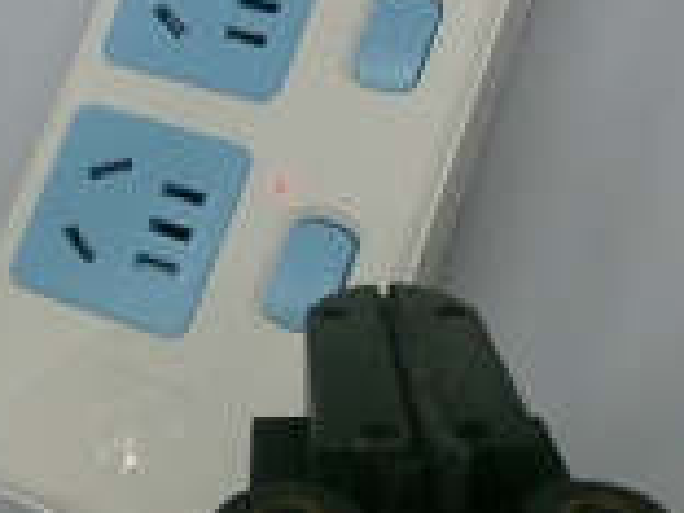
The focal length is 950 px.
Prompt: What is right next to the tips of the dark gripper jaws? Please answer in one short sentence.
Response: A blue switch on the power strip is right next to the gripper's tips.

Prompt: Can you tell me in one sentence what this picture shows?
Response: A dark two-jawed gripper is held over a white power strip with blue sockets and blue switches, on a plain greyish surface.

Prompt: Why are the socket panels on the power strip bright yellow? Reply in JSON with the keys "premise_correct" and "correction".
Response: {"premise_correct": false, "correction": "The socket panels are light blue, not yellow."}

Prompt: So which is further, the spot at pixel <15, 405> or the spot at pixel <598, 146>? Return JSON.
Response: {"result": "spot at pixel <598, 146>"}

